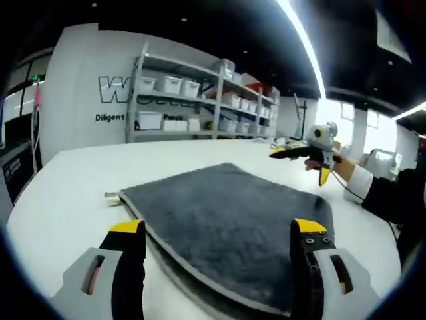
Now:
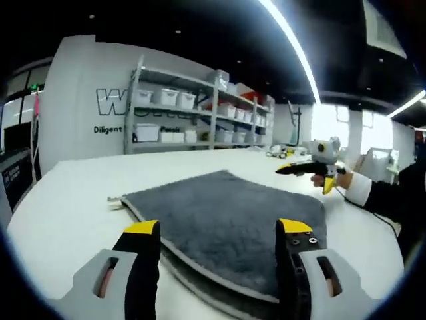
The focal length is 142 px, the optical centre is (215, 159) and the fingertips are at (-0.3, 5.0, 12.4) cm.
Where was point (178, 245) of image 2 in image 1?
[180, 251]
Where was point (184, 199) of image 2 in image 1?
[185, 195]
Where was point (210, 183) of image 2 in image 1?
[212, 177]
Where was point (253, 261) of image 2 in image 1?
[259, 269]
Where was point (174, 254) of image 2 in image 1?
[174, 260]
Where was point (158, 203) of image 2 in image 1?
[156, 198]
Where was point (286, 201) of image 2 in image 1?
[293, 199]
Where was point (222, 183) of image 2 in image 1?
[226, 176]
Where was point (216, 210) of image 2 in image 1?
[219, 207]
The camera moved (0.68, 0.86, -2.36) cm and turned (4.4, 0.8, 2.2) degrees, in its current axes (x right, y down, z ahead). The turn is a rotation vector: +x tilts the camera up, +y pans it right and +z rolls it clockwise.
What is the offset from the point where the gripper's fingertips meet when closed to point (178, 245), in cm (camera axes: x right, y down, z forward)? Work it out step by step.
Match in image 1: (180, 251)
Lens distortion: too large to triangulate
Estimated depth ≈ 15.0 cm
Right of the camera ≈ -4.6 cm
Down from the camera ≈ 10.8 cm
From the fingertips = (right, down, depth) − fingertips = (-4.6, 10.8, 15.0) − (-0.3, 5.0, 12.4) = (-4.3, 5.8, 2.6) cm
Would closing now pinch that exact spot? no
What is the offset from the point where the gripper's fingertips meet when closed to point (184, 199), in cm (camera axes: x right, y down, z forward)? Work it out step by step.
Match in image 1: (185, 195)
Lens distortion: small
Corrected for the turn = (185, 195) rotated by (-4.4, -0.8, -2.2) degrees = (184, 208)
Disparity in y = 208 − 199 = 9 px, too small to triangulate
Estimated depth ≈ 27.3 cm
Right of the camera ≈ -6.2 cm
Down from the camera ≈ 8.0 cm
From the fingertips = (right, down, depth) − fingertips = (-6.2, 8.0, 27.3) − (-0.3, 5.0, 12.4) = (-5.9, 3.0, 14.9) cm
Would closing now pinch that exact spot? no
